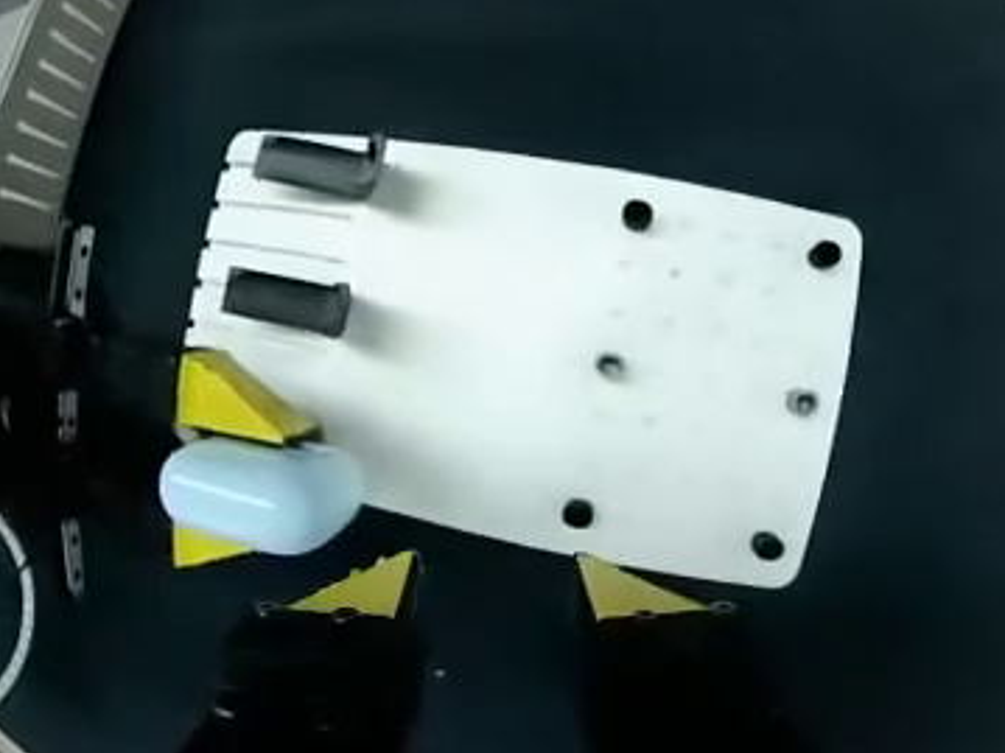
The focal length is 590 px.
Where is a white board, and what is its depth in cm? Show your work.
Position in the image: (494, 264)
Endpoints: (480, 534), (554, 163)
Size in pixels = √((554 - 480)² + (534 - 163)²) = 378 px
Physical size ≈ 15.7 cm
Depth = focal length · physical size / size in pixels = 590 · 15.7 / 378 = 24.5 cm
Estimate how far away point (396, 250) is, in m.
0.25
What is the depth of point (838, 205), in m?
0.22
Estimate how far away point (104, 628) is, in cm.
28.0
